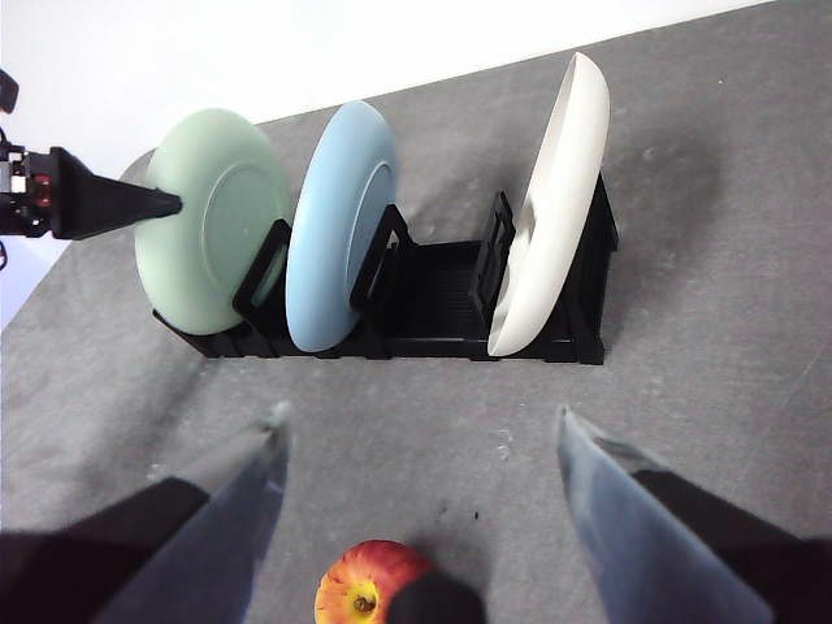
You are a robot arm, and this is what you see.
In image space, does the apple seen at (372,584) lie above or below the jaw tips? below
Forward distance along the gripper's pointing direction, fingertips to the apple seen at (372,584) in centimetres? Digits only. 13.3
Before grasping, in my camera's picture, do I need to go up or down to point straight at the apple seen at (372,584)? down
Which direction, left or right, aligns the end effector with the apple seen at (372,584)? left
